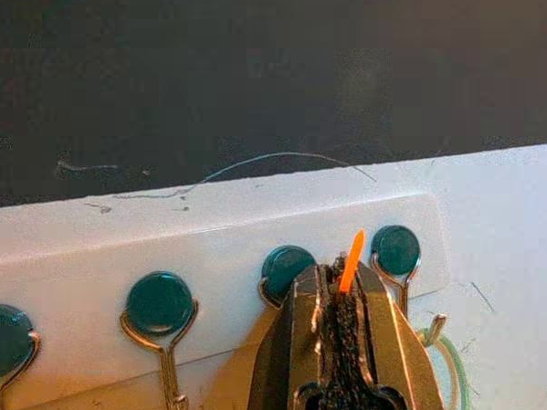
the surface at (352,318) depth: 7.9 cm
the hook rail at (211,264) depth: 11.8 cm
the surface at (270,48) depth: 13.9 cm
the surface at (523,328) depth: 16.2 cm
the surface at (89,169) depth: 11.4 cm
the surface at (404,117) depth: 15.4 cm
